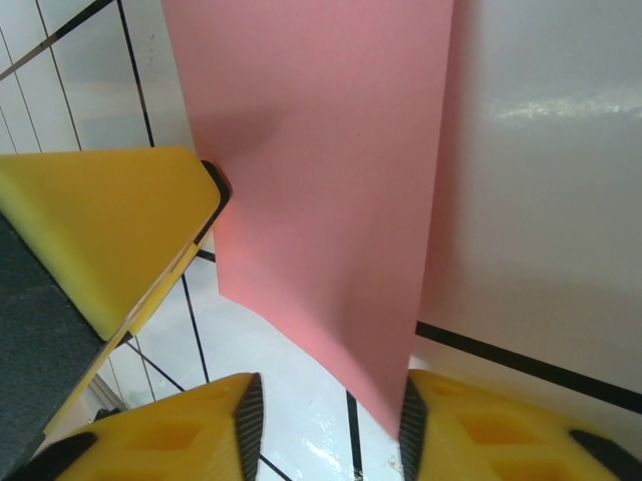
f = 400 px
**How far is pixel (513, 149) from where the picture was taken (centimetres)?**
6.8 centimetres

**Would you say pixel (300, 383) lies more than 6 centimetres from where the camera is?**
Yes

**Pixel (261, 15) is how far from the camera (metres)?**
0.098 metres

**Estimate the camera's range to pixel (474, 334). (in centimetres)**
8.4 centimetres

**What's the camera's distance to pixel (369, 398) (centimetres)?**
11.4 centimetres

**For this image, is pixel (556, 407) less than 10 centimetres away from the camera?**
Yes

